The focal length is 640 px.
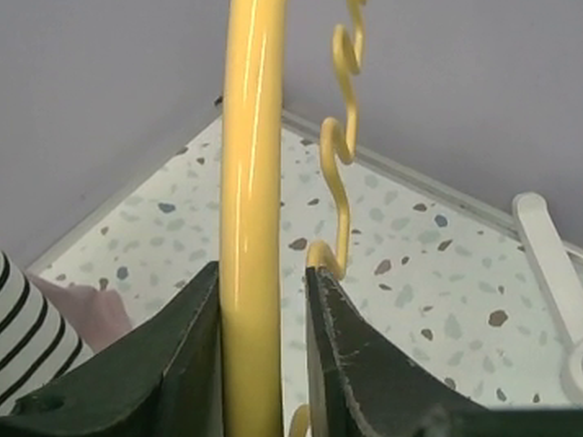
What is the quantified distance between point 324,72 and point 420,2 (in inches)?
7.31

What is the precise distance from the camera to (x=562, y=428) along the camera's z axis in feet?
0.110

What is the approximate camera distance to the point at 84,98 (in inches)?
25.81

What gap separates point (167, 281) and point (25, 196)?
0.170 metres

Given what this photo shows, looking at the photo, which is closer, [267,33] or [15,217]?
[267,33]

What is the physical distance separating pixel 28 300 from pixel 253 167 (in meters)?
0.292

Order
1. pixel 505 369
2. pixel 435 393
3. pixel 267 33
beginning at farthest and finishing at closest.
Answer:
pixel 505 369 → pixel 267 33 → pixel 435 393

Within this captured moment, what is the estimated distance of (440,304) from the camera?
1.939 feet

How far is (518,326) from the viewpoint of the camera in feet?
1.861

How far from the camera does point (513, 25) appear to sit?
517 mm

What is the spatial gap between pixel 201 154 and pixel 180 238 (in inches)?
4.83

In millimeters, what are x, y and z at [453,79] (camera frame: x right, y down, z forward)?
(156, -135, 605)

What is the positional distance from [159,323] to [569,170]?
1.852ft

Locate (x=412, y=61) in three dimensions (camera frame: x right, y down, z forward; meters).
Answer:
(0.120, -0.157, 0.622)

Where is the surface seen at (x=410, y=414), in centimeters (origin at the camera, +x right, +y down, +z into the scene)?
(1.3, 2.1, 6.9)

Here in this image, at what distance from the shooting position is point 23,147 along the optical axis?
62.5 cm

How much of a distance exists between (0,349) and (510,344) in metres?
0.406

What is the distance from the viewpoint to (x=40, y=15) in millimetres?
574

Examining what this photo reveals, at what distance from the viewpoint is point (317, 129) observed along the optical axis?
0.775 metres

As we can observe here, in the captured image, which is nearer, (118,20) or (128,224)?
(118,20)

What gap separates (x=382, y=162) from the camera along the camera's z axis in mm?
723

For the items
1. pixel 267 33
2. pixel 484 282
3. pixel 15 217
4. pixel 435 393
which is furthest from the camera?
pixel 15 217

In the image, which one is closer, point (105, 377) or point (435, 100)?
point (105, 377)
